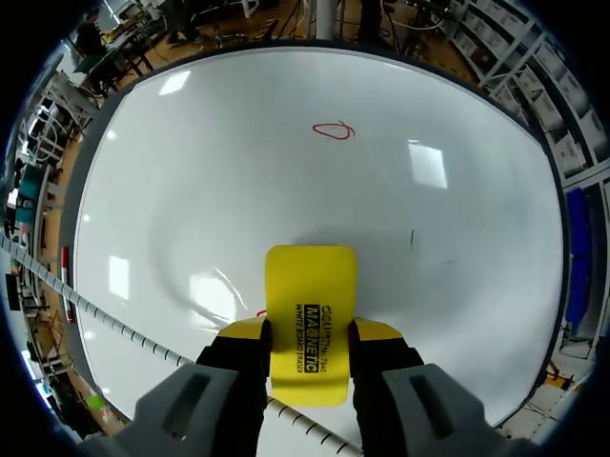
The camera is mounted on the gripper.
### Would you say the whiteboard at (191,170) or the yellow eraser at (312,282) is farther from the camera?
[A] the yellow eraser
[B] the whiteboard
B

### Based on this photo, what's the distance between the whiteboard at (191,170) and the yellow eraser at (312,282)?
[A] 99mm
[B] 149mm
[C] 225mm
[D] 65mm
B

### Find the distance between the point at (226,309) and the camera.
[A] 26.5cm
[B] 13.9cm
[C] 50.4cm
B

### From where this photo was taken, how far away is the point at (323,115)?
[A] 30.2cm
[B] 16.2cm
B

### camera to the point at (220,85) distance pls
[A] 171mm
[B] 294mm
A

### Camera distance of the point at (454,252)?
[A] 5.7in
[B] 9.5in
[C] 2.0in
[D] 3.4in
A

